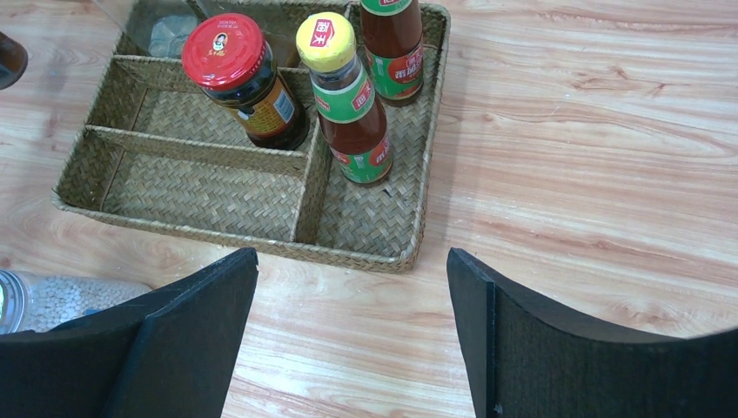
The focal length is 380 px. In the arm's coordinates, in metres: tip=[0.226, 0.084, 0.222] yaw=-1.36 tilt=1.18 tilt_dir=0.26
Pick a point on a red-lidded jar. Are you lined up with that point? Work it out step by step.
Red-lidded jar: at (229, 63)
Where the gripper would land if lowered vertically: (389, 297)
Gap right in the image ≈ -0.106 m
Gap up in the image ≈ 0.159 m
Image right, in the arm's axes = (cos(yaw), sin(yaw)) = (cos(-1.36), sin(-1.36)) = (0.209, -0.978)
Image up, in the arm's axes = (-sin(yaw), cos(yaw)) = (0.978, 0.209)
Move = gap right * image right + gap up * image up = -0.106 * (0.209, -0.978) + 0.159 * (0.978, 0.209) = (0.133, 0.137) m
Target = tip + move = (0.226, 0.084) + (0.133, 0.137) = (0.359, 0.221) m
Length of the move = sqrt(0.133^2 + 0.137^2) = 0.191 m
Lined up (within 0.02 m)? 0.191 >= 0.02, so no
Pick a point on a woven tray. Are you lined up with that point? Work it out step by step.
Woven tray: at (167, 174)
Where the gripper would land if lowered vertically: (389, 297)
Gap right in the image ≈ -0.246 m
Gap up in the image ≈ 0.135 m
Image right, in the arm's axes = (cos(yaw), sin(yaw)) = (cos(-1.36), sin(-1.36)) = (0.209, -0.978)
Image up, in the arm's axes = (-sin(yaw), cos(yaw)) = (0.978, 0.209)
Move = gap right * image right + gap up * image up = -0.246 * (0.209, -0.978) + 0.135 * (0.978, 0.209) = (0.081, 0.269) m
Target = tip + move = (0.226, 0.084) + (0.081, 0.269) = (0.307, 0.353) m
Length of the move = sqrt(0.081^2 + 0.269^2) = 0.281 m
Lined up (within 0.02 m)? 0.281 >= 0.02, so no
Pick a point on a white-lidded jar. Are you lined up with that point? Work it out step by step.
White-lidded jar: at (44, 300)
Where the gripper would land if lowered vertically: (389, 297)
Gap right in the image ≈ -0.240 m
Gap up in the image ≈ -0.010 m
Image right, in the arm's axes = (cos(yaw), sin(yaw)) = (cos(-1.36), sin(-1.36)) = (0.209, -0.978)
Image up, in the arm's axes = (-sin(yaw), cos(yaw)) = (0.978, 0.209)
Move = gap right * image right + gap up * image up = -0.240 * (0.209, -0.978) + (-0.010) * (0.978, 0.209) = (-0.060, 0.233) m
Target = tip + move = (0.226, 0.084) + (-0.060, 0.233) = (0.166, 0.317) m
Length of the move = sqrt((-0.060)^2 + 0.233^2) = 0.241 m
Lined up (within 0.02 m)? 0.241 >= 0.02, so no
